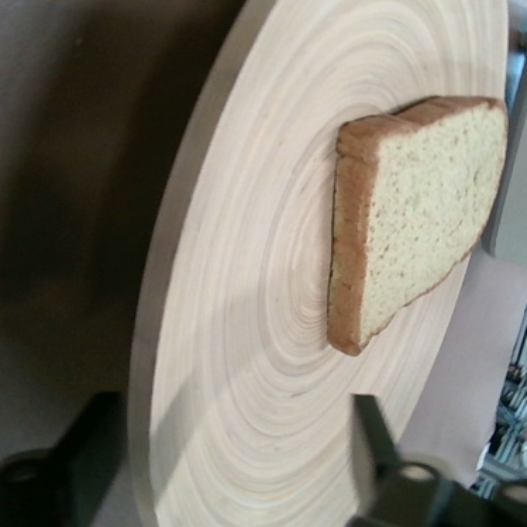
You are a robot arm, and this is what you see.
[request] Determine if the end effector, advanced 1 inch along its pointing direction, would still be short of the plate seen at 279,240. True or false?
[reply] True.
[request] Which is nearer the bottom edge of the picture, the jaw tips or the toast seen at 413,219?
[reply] The jaw tips.
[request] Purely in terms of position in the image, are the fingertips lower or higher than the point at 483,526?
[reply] Higher.
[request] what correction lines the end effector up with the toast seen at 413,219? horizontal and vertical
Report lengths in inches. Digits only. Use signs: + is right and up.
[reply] [3.3, 2.3]
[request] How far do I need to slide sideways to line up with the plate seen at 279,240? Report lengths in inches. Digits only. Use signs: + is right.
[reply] 0.6
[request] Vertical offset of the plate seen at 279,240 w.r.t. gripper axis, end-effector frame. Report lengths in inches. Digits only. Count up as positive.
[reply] 2.2
